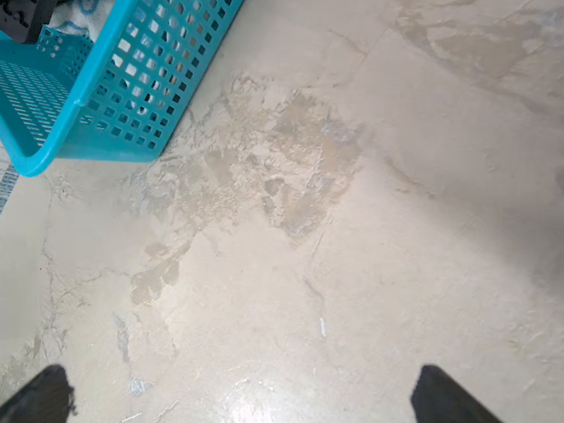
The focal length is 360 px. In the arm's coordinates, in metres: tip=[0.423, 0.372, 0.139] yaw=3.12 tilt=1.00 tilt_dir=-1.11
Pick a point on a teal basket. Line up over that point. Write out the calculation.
Teal basket: at (76, 99)
Spot straight below the gripper: (371, 363)
Error right in the image ~ -0.127 m
Error up in the image ~ 0.137 m
Image right, in the arm's axes = (cos(yaw), sin(yaw)) = (cos(3.12), sin(3.12)) = (-1.000, 0.022)
Image up, in the arm's axes = (-sin(yaw), cos(yaw)) = (-0.022, -1.000)
Move = error right * image right + error up * image up = -0.127 * (-1.000, 0.022) + 0.137 * (-0.022, -1.000) = (0.124, -0.140) m
New position = tip + move = (0.423, 0.372) + (0.124, -0.140) = (0.547, 0.232) m
Length of the move = sqrt(0.124**2 + (-0.140)**2) = 0.187 m
Lined up before moving (within 0.02 m)? 0.187 >= 0.02, so no
